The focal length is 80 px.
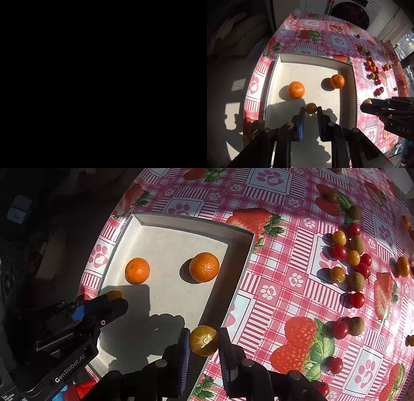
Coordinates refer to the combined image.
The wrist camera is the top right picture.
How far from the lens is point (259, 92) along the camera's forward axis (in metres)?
0.172

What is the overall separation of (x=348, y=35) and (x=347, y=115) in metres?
0.390

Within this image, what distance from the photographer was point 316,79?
0.215 meters

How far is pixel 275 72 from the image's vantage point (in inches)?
7.38

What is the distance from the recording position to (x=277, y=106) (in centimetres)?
17.9

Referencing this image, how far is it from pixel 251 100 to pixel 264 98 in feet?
0.117

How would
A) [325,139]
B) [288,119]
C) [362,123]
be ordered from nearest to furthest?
[325,139]
[288,119]
[362,123]

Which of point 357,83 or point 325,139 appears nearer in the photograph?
point 325,139

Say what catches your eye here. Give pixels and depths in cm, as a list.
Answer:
- tray (348,90): 21.8 cm
- yellow tomato (310,108): 12.1 cm

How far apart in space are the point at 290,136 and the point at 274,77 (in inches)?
6.16

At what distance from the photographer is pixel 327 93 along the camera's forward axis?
0.677 feet

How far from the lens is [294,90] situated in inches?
6.42

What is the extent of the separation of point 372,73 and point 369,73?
0.066 feet

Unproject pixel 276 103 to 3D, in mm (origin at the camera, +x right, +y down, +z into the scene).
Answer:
(-85, 37, 181)

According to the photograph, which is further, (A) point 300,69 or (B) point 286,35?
(B) point 286,35

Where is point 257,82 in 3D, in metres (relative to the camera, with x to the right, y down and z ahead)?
(-0.137, -0.015, 0.169)

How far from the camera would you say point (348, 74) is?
0.226m

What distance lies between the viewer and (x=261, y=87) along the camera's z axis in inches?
7.05
